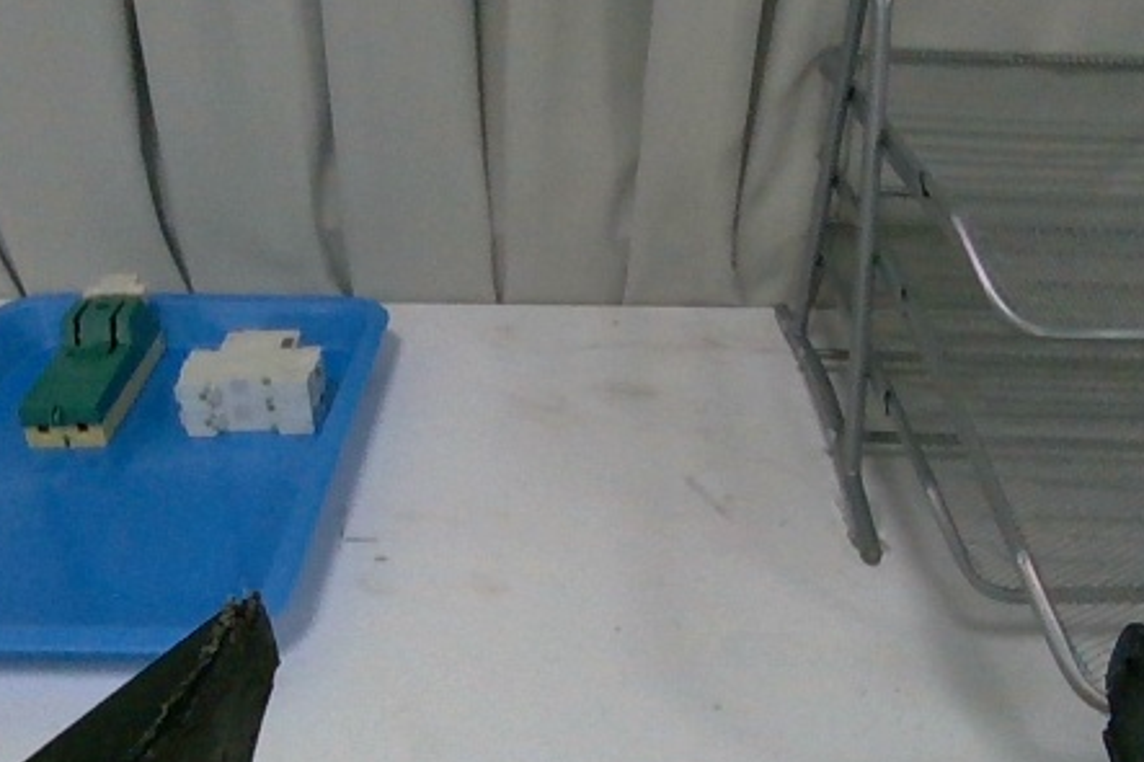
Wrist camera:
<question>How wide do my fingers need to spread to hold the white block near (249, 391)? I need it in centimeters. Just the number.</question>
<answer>8.2</answer>
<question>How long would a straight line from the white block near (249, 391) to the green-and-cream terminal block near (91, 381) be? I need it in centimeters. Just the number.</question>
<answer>9.5</answer>
